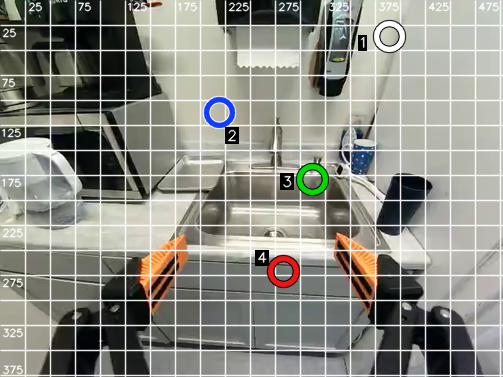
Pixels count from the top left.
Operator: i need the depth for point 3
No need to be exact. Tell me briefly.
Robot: Estimated at 89 cm.
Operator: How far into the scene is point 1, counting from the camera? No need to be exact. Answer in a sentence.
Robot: Point 1 sits about 68 cm away.
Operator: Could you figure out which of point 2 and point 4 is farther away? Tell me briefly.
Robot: Point 2, by depth.
